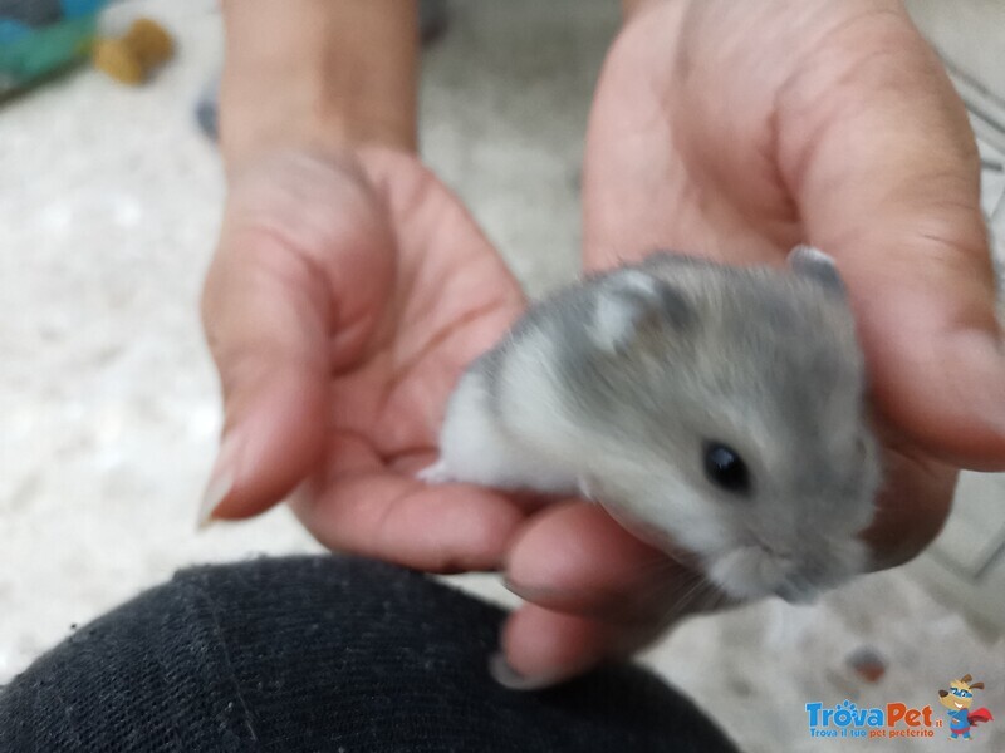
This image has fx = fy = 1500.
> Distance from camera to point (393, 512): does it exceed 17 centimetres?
yes
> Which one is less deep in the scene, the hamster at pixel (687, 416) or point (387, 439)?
the hamster at pixel (687, 416)
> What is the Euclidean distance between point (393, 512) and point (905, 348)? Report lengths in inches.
3.9 inches
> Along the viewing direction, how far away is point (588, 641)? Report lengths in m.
0.264 metres
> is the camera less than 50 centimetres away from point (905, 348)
yes
